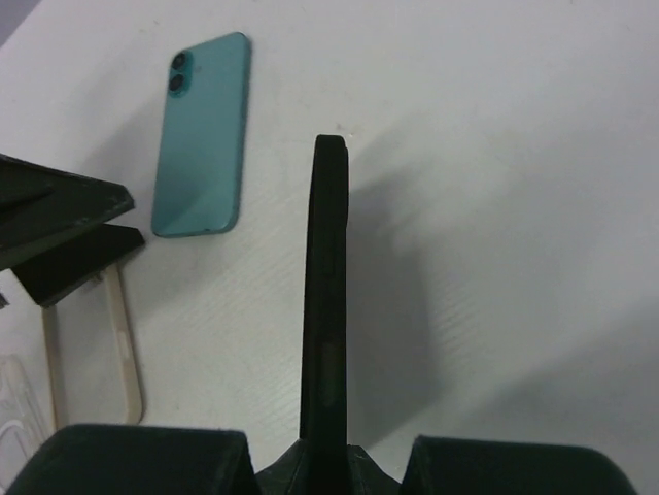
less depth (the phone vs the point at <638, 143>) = the point at <638, 143>
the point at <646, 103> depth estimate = 153 mm
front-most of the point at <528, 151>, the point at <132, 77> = the point at <528, 151>
